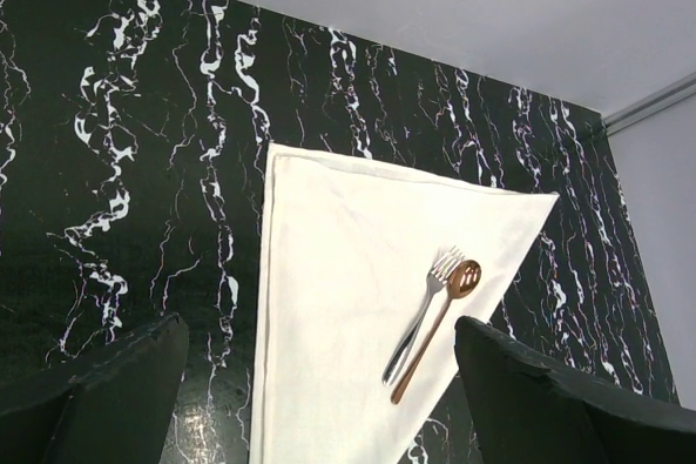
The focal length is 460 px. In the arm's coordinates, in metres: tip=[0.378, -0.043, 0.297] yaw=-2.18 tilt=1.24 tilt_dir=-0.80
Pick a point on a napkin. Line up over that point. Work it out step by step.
Napkin: pixel (357, 230)
Going straight down, the gripper lands at: (165, 380)
Gap right in the picture: about 0.189 m
Gap up in the picture: about 0.173 m
Picture right, in the arm's axes = (cos(yaw), sin(yaw)) = (cos(-2.18), sin(-2.18)) = (-0.572, -0.820)
Picture up, in the arm's axes = (-sin(yaw), cos(yaw)) = (0.820, -0.572)
Move = gap right * picture right + gap up * picture up = 0.189 * (-0.572, -0.820) + 0.173 * (0.820, -0.572) = (0.034, -0.254) m
Target = tip + move = (0.378, -0.043) + (0.034, -0.254) = (0.412, -0.297) m
Distance to move = sqrt(0.034^2 + (-0.254)^2) = 0.256 m
Lined up to begin with (within 0.02 m)? 0.256 >= 0.02, so no
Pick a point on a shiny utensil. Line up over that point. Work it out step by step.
Shiny utensil: pixel (464, 278)
Going straight down, the gripper lands at: (165, 380)
Gap right in the picture: about 0.334 m
Gap up in the picture: about 0.134 m
Picture right, in the arm's axes = (cos(yaw), sin(yaw)) = (cos(-2.18), sin(-2.18)) = (-0.572, -0.820)
Picture up, in the arm's axes = (-sin(yaw), cos(yaw)) = (0.820, -0.572)
Move = gap right * picture right + gap up * picture up = 0.334 * (-0.572, -0.820) + 0.134 * (0.820, -0.572) = (-0.081, -0.351) m
Target = tip + move = (0.378, -0.043) + (-0.081, -0.351) = (0.297, -0.394) m
Distance to move = sqrt((-0.081)^2 + (-0.351)^2) = 0.360 m
Lined up to begin with (within 0.02 m)? 0.360 >= 0.02, so no
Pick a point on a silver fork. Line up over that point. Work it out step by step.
Silver fork: pixel (438, 275)
Going straight down, the gripper lands at: (165, 380)
Gap right in the picture: about 0.306 m
Gap up in the picture: about 0.139 m
Picture right, in the arm's axes = (cos(yaw), sin(yaw)) = (cos(-2.18), sin(-2.18)) = (-0.572, -0.820)
Picture up, in the arm's axes = (-sin(yaw), cos(yaw)) = (0.820, -0.572)
Move = gap right * picture right + gap up * picture up = 0.306 * (-0.572, -0.820) + 0.139 * (0.820, -0.572) = (-0.061, -0.330) m
Target = tip + move = (0.378, -0.043) + (-0.061, -0.330) = (0.317, -0.373) m
Distance to move = sqrt((-0.061)^2 + (-0.330)^2) = 0.336 m
Lined up to begin with (within 0.02 m)? 0.336 >= 0.02, so no
